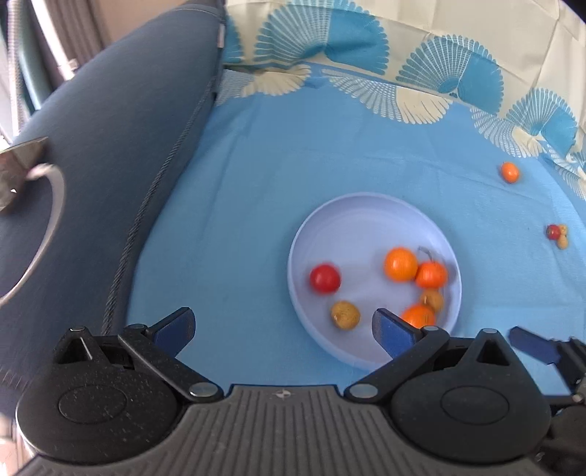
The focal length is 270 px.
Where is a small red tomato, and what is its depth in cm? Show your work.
Location: (324, 278)
Edges: (309, 278), (340, 278)
Apparent size = 340 − 309 = 31 px
True size ≈ 3.0 cm
Distance = focal length × true size / apparent size = 270 × 3.0 / 31 = 26.1 cm
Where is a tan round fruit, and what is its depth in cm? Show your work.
Location: (344, 314)
Edges: (335, 324), (354, 305)
Apparent size = √((354 − 335)² + (324 − 305)²) = 27 px
True size ≈ 2.6 cm
Distance = focal length × true size / apparent size = 270 × 2.6 / 27 = 26.0 cm
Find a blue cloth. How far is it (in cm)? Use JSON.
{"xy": [269, 159], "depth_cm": 35.4}
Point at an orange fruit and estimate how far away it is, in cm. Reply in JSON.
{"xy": [399, 261], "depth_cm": 26.0}
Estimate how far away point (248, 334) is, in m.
0.252
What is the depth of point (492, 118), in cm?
41.5
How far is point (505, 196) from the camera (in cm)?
34.9
